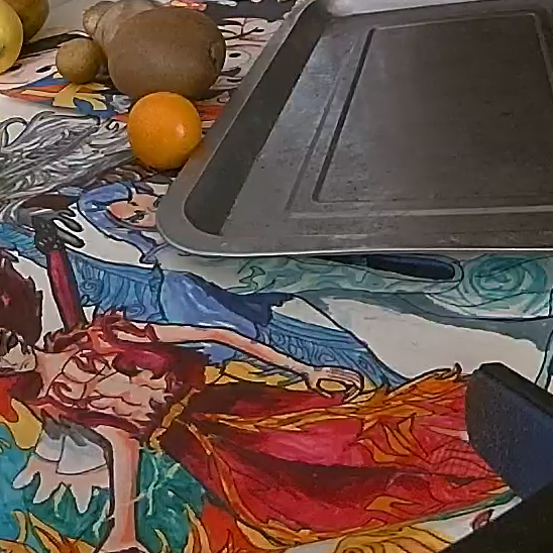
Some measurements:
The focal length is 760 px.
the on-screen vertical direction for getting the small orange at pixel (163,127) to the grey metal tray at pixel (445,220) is down
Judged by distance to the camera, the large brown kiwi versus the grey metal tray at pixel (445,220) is farther.
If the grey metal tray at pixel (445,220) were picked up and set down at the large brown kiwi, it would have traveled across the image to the left.
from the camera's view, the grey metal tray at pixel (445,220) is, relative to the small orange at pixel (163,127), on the right.
